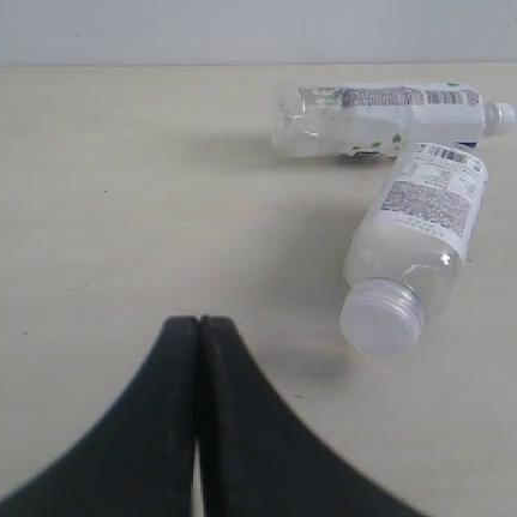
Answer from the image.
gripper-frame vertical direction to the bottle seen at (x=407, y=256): down
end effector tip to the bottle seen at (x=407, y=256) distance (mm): 238
